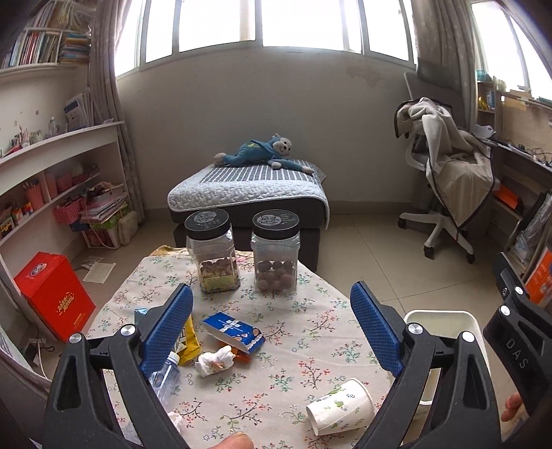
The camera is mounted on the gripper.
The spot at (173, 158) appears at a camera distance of 46.1 inches.
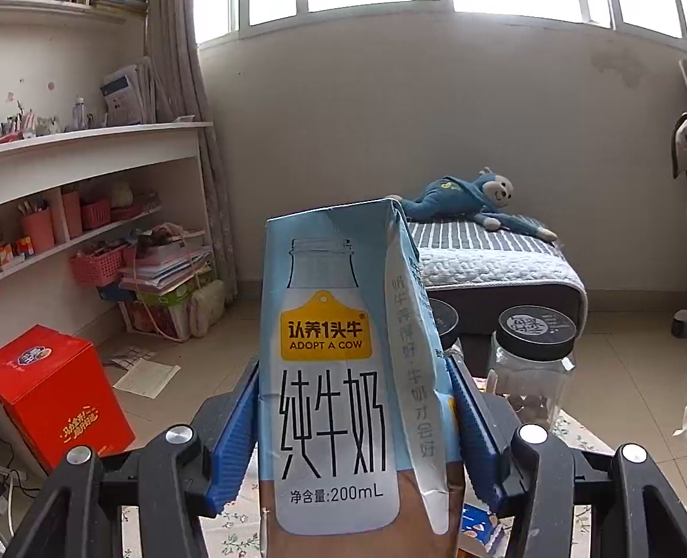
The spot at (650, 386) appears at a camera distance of 28.0 inches.
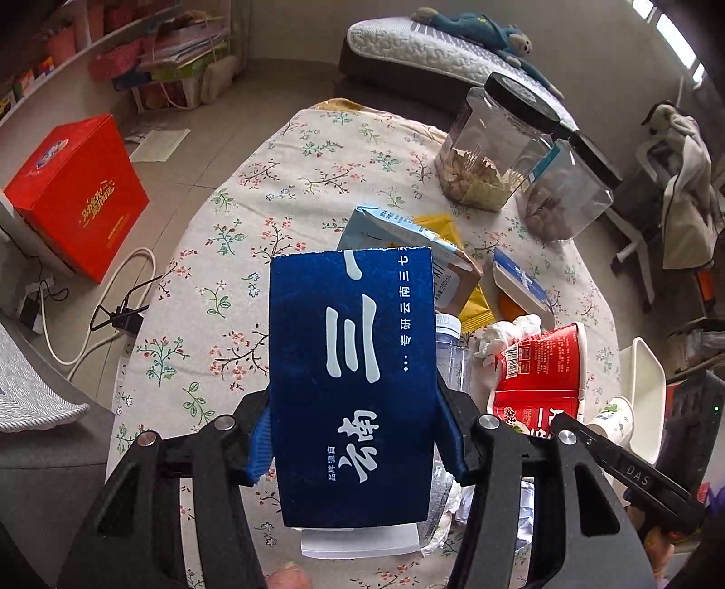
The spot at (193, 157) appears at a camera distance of 24.4 inches.
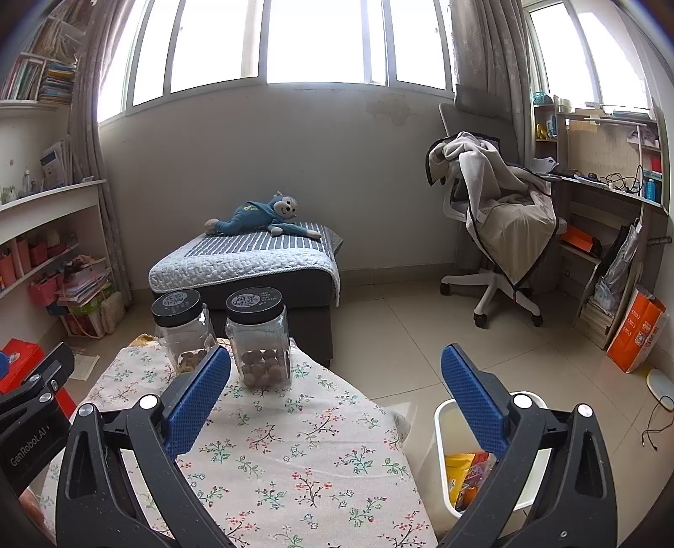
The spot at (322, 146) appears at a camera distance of 43.4 inches.
